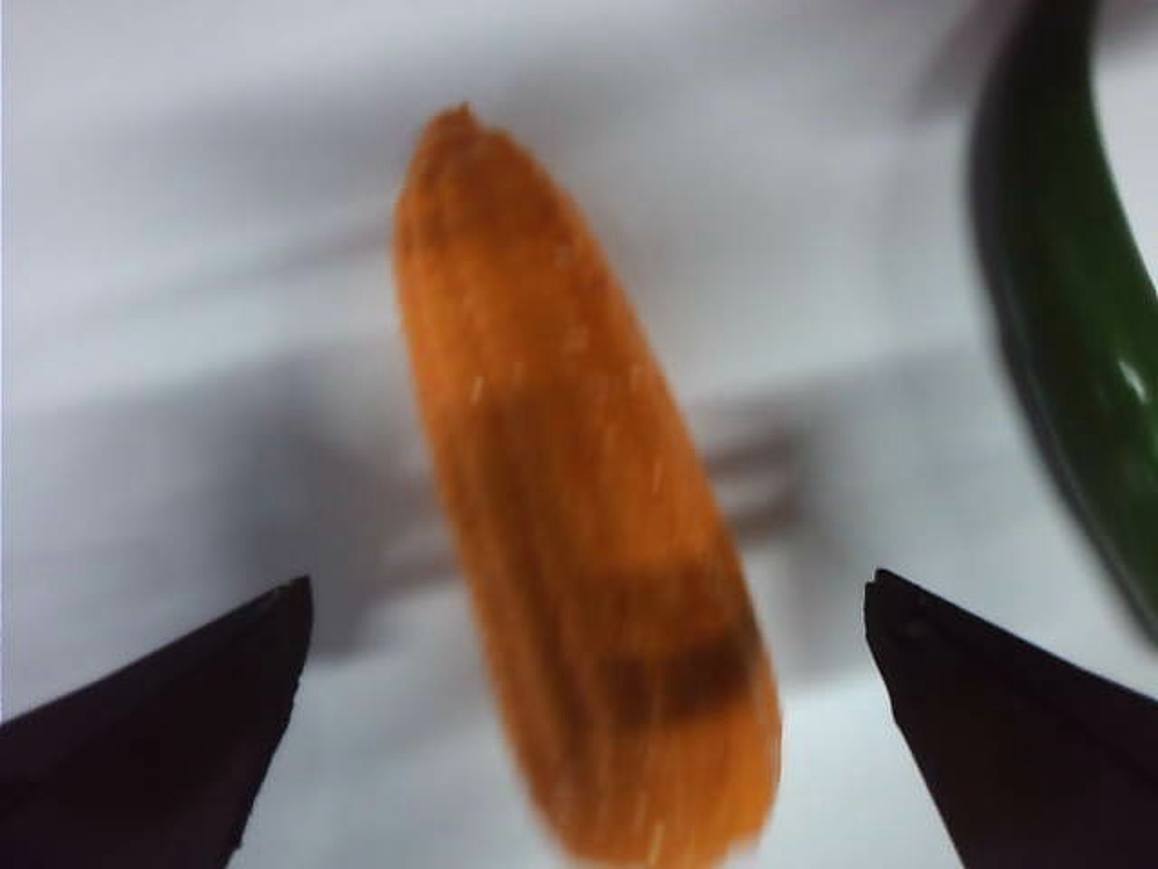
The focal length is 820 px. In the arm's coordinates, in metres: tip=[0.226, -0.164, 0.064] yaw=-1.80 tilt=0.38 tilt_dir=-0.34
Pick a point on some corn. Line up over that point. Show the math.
Corn: at (581, 544)
Going straight down, the gripper lands at: (592, 601)
Error right in the picture ≈ -0.002 m
Error up in the picture ≈ 0.010 m
Picture right, in the arm's axes = (cos(yaw), sin(yaw)) = (cos(-1.80), sin(-1.80)) = (-0.227, -0.974)
Picture up, in the arm's axes = (-sin(yaw), cos(yaw)) = (0.974, -0.227)
Move = error right × picture right + error up × picture up = -0.002 × (-0.227, -0.974) + 0.010 × (0.974, -0.227) = (0.010, 0.000) m
Goal = tip + move = (0.226, -0.164) + (0.010, 0.000) = (0.236, -0.164) m
Distance to move = √(0.010² + 0.000²) = 0.010 m
Lined up before moving (within 0.02 m)? 0.010 < 0.02, so yes
